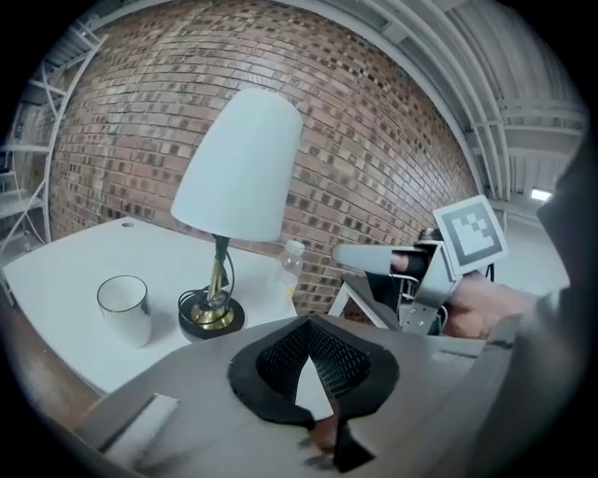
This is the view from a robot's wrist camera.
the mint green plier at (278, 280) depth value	not in the image
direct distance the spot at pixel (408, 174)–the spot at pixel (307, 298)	102.4 centimetres
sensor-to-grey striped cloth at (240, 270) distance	no grey striped cloth visible
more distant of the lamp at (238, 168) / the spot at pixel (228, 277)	the spot at pixel (228, 277)
